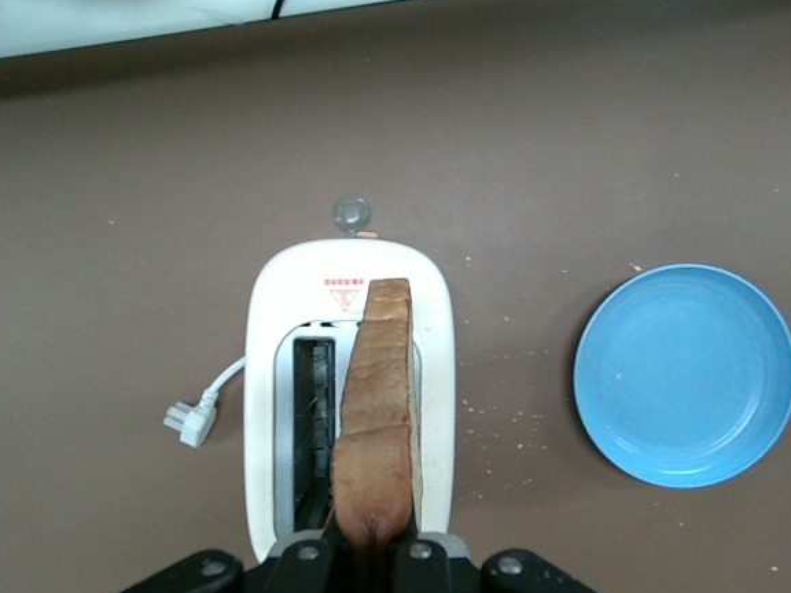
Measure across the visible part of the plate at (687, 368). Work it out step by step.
Actual size: about 19.8 cm
Edges: (685, 264), (685, 486)
Size in pixels = 486 - 264 = 222 px
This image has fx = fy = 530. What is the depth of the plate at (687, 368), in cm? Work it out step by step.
Depth = focal length * actual size / size in pixels = 530 * 19.8 / 222 = 47.3 cm
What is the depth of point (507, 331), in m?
0.484
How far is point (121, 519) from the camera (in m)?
0.479
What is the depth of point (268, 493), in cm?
31.8
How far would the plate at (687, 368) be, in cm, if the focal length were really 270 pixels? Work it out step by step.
Depth = focal length * actual size / size in pixels = 270 * 19.8 / 222 = 24.1 cm
